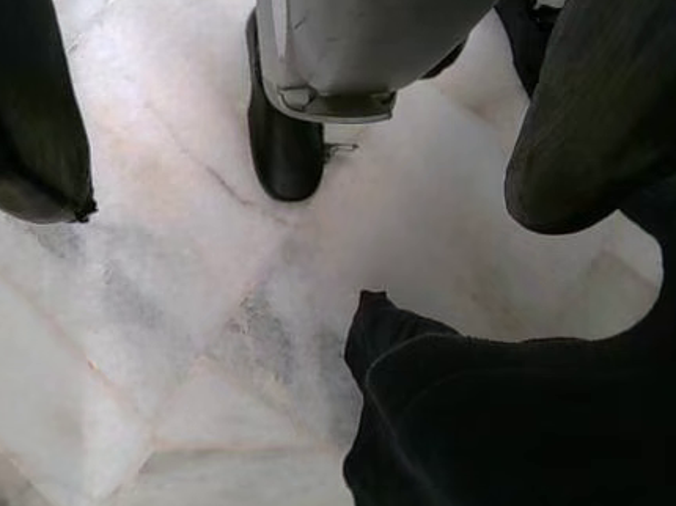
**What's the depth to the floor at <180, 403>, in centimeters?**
About 57.0 cm

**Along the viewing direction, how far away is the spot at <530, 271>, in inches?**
About 24.4 in

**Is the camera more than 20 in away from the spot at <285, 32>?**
No

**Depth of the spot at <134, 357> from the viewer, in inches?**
About 22.2 in

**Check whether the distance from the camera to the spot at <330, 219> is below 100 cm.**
Yes

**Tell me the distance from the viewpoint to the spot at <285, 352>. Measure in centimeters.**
About 58.6 cm

